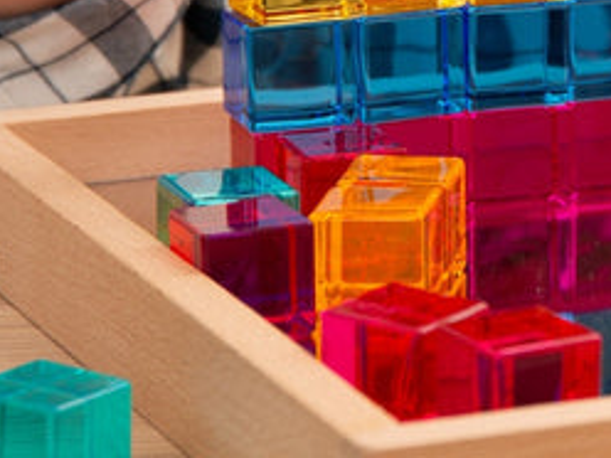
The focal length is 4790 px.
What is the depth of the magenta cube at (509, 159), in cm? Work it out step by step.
Opposite edges: (453, 143), (559, 143)
Actual size ≈ 1.9 cm
Size in the image = 559 − 453 = 106 px
Depth = focal length × actual size / size in the image = 4790 × 1.9 / 106 = 85.9 cm
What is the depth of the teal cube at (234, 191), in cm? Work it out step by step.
Opposite edges: (155, 228), (297, 192)
Actual size ≈ 2.5 cm
Size in the image = √((297 − 155)² + (228 − 192)²) = 146 px
Depth = focal length × actual size / size in the image = 4790 × 2.5 / 146 = 82.0 cm
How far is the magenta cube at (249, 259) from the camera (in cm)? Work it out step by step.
Opposite edges: (169, 247), (313, 247)
Actual size ≈ 2.4 cm
Size in the image = 313 − 169 = 144 px
Depth = focal length × actual size / size in the image = 4790 × 2.4 / 144 = 79.8 cm
